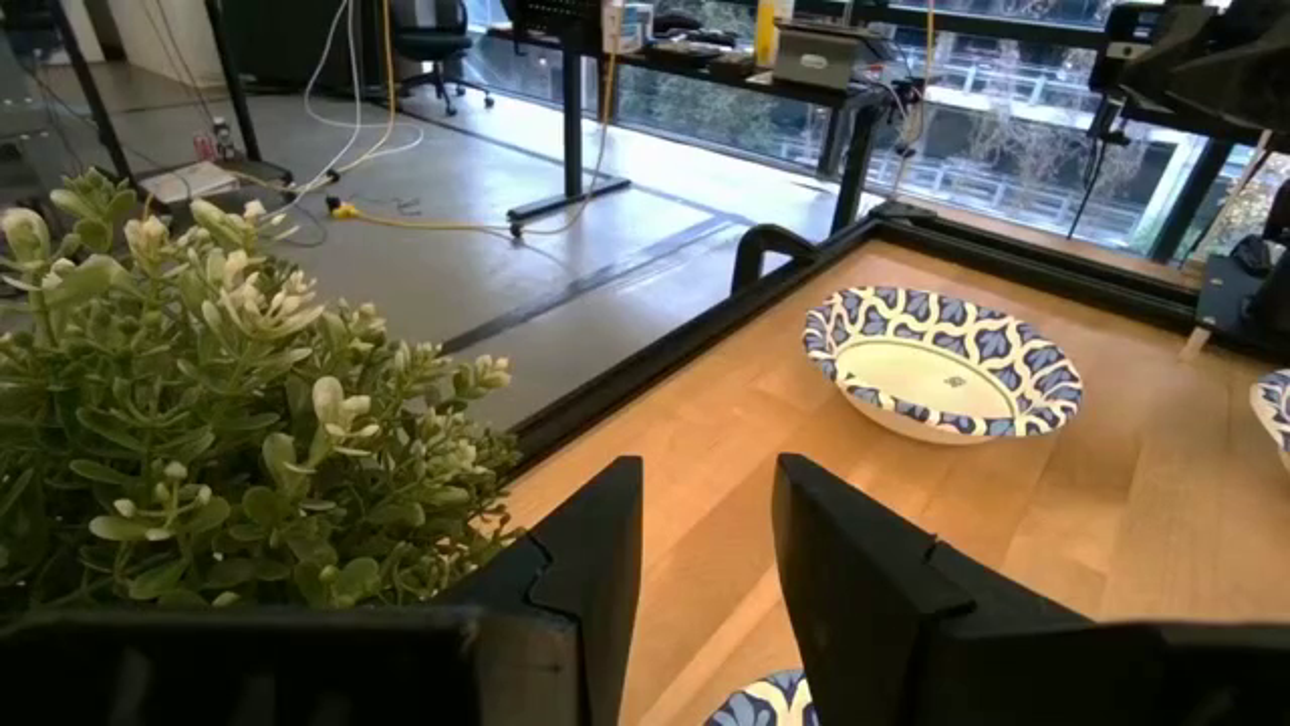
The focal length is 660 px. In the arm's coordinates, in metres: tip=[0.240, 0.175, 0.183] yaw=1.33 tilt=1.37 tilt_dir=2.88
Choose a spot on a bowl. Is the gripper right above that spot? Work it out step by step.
Bowl: at (948, 370)
Spot straight below the gripper: below the image
Offset right in the image ≈ 0.230 m
Offset up in the image ≈ 0.343 m
Image right, in the arm's axes = (cos(yaw), sin(yaw)) = (cos(1.33), sin(1.33)) = (0.238, 0.971)
Image up, in the arm's axes = (-sin(yaw), cos(yaw)) = (-0.971, 0.238)
Move = offset right · image right + offset up · image up = 0.230 · (0.238, 0.971) + 0.343 · (-0.971, 0.238) = (-0.278, 0.305) m
New position = tip + move = (0.240, 0.175) + (-0.278, 0.305) = (-0.038, 0.480) m
Length of the move = √((-0.278)² + 0.305²) = 0.413 m
Lined up (within 0.02 m)? 0.413 ≥ 0.02, so no
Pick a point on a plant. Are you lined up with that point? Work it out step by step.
Plant: at (248, 460)
Spot straight below the gripper: below the image
Offset right in the image ≈ -0.088 m
Offset up in the image ≈ 0.015 m
Image right, in the arm's axes = (cos(yaw), sin(yaw)) = (cos(1.33), sin(1.33)) = (0.238, 0.971)
Image up, in the arm's axes = (-sin(yaw), cos(yaw)) = (-0.971, 0.238)
Move = offset right · image right + offset up · image up = -0.088 · (0.238, 0.971) + 0.015 · (-0.971, 0.238) = (-0.036, -0.082) m
New position = tip + move = (0.240, 0.175) + (-0.036, -0.082) = (0.204, 0.093) m
Length of the move = √((-0.036)² + (-0.082)²) = 0.090 m
Lined up (within 0.02 m)? 0.090 ≥ 0.02, so no
